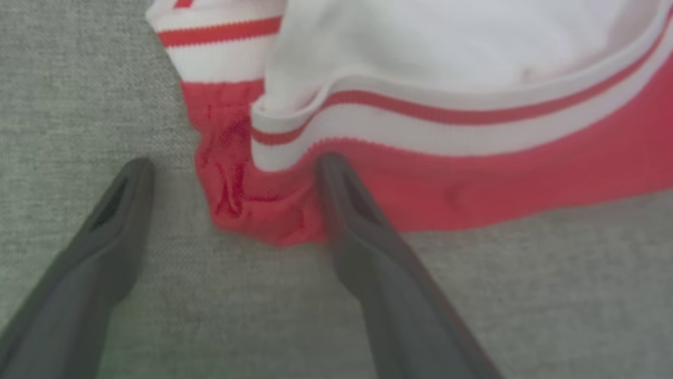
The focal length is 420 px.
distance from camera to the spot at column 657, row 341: 4.9 inches
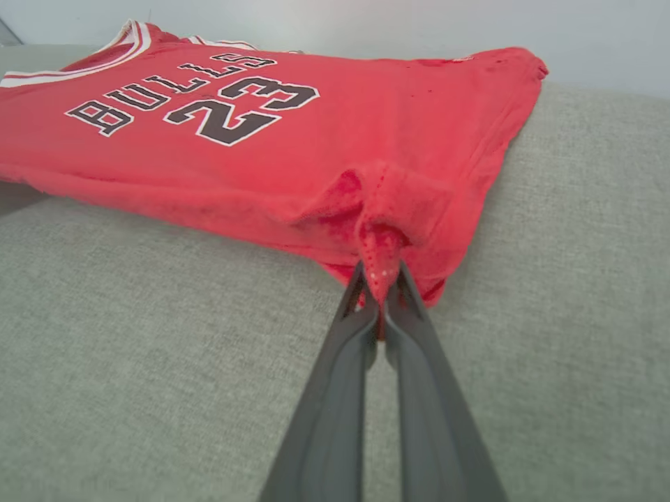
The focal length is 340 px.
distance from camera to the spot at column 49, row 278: 7.8 inches
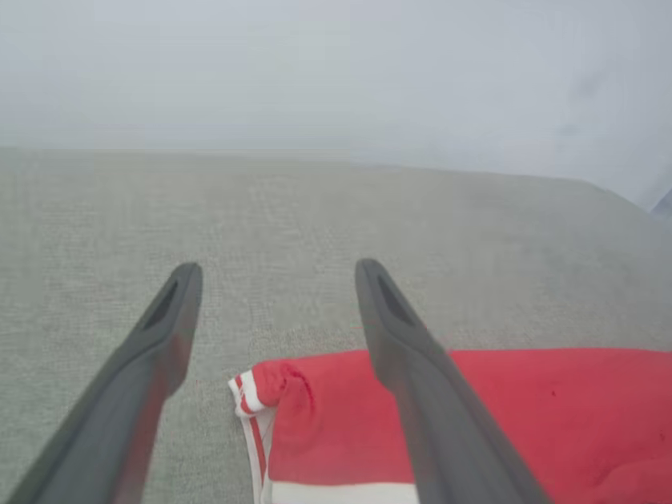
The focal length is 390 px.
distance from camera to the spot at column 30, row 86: 18.2 inches
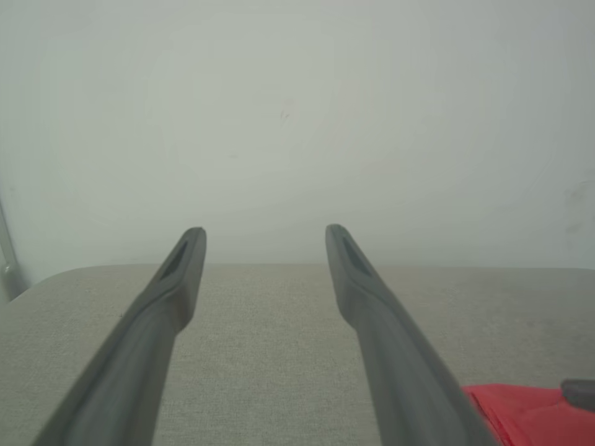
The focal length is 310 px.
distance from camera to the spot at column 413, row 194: 28.1 inches
